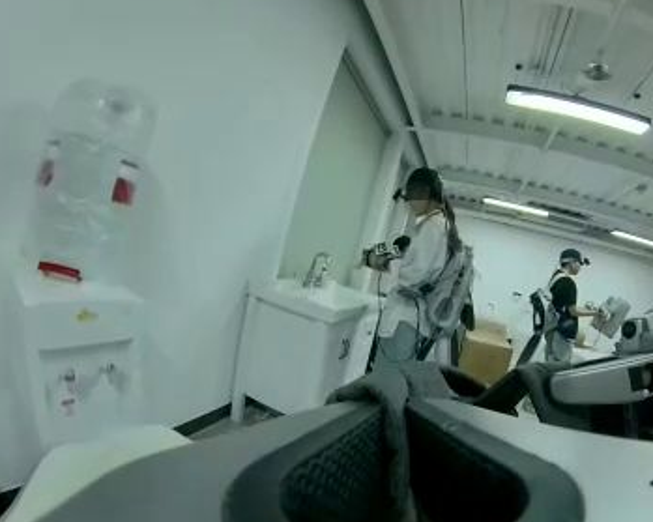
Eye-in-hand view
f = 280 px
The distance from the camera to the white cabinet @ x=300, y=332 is 139 cm.
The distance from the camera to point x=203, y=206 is 118 cm.
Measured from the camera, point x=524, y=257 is 372 cm away.
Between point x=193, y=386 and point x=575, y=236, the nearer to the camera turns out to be point x=193, y=386.
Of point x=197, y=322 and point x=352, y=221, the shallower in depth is point x=197, y=322.
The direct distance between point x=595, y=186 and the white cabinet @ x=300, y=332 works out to 424 cm.
